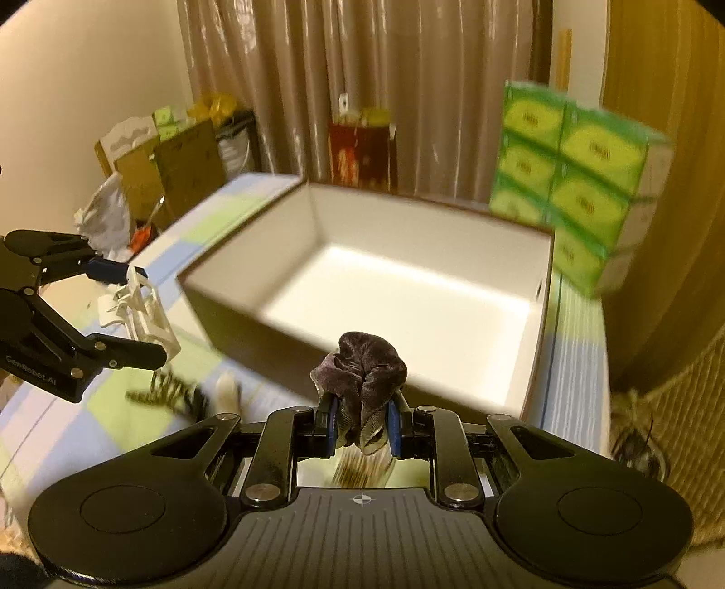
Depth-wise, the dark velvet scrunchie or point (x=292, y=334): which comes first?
the dark velvet scrunchie
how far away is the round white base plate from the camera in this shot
I don't see any round white base plate in this image.
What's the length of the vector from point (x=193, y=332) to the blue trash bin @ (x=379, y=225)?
I can't spot any blue trash bin.
